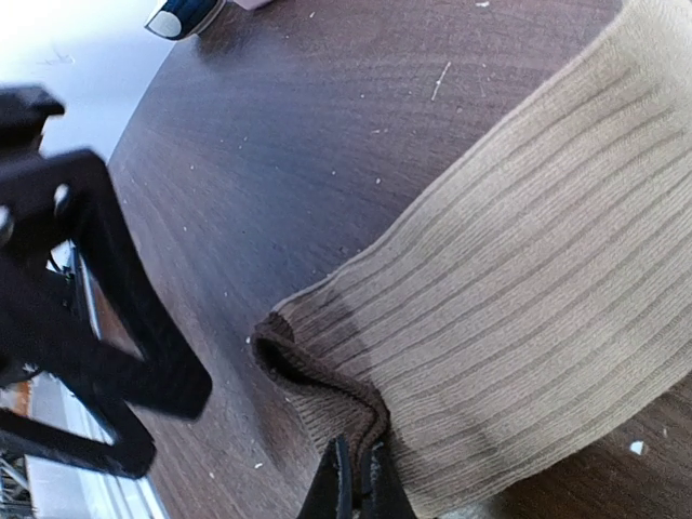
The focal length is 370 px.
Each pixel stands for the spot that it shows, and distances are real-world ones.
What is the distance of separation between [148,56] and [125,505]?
1.940 feet

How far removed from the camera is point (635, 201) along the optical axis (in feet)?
0.23

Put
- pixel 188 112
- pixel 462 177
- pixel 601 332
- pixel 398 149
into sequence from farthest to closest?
pixel 188 112 → pixel 398 149 → pixel 462 177 → pixel 601 332

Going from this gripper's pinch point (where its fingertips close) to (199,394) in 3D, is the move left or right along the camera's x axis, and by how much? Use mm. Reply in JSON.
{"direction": "left", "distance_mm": 40}

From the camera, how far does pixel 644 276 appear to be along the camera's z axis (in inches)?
2.56

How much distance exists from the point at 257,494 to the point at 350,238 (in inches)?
4.02

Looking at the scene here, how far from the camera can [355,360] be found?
0.11m

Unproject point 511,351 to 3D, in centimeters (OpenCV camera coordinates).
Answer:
(3.8, 2.2, 7.9)

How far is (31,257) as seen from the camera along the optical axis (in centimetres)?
6.8

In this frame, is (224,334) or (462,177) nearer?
(462,177)

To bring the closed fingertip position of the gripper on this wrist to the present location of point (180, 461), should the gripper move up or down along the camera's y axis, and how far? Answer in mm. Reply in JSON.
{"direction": "down", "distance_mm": 47}

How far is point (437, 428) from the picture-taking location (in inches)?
3.32

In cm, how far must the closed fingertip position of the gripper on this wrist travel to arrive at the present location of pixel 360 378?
2.2

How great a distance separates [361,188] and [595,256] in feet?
0.26

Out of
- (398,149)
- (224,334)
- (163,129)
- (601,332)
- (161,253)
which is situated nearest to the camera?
(601,332)

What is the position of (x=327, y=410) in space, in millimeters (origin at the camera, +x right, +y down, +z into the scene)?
(-7, 47, 106)

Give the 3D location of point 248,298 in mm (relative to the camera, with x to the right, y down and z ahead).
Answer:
(-43, 17, 148)

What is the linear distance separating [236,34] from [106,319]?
27.1cm

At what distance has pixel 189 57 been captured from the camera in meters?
0.34

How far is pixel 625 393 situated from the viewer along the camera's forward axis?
0.06m

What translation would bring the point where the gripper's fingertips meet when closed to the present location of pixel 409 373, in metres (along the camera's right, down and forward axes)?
(0.014, -0.023, 0.003)

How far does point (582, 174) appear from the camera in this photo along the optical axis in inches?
3.15

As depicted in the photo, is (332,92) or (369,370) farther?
(332,92)

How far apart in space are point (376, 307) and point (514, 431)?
5.3cm

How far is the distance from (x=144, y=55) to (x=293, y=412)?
593mm

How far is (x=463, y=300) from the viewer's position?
9.1cm

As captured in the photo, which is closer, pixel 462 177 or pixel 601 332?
pixel 601 332
